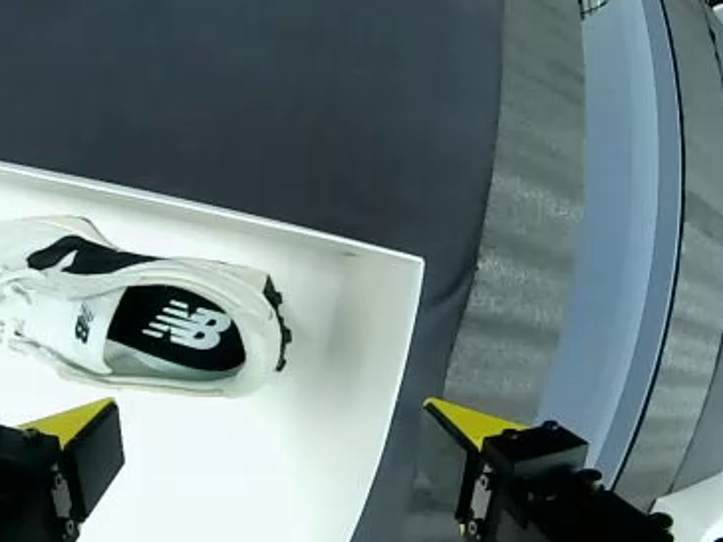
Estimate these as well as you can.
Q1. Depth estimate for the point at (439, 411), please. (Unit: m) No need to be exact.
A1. 0.10 meters

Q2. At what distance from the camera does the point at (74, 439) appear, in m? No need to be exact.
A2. 0.07 meters

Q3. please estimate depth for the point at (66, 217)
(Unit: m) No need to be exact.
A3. 0.27 meters

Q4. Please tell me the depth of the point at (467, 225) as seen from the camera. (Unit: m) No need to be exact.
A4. 0.37 meters

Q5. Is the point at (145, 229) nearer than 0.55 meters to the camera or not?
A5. yes

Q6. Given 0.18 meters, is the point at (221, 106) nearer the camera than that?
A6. no

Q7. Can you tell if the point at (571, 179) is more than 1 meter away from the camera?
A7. no

